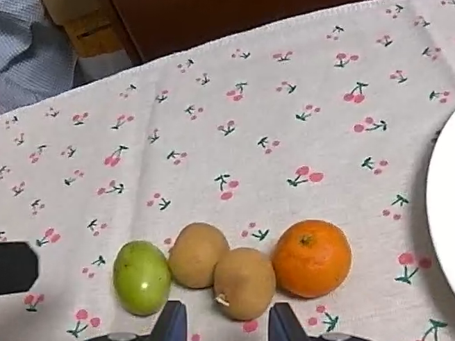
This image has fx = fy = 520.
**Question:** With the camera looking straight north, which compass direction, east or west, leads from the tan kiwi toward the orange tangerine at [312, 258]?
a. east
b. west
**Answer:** a

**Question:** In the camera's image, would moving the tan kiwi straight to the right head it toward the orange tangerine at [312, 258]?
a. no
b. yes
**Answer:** b

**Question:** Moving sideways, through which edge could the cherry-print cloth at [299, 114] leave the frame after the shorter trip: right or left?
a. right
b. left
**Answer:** a

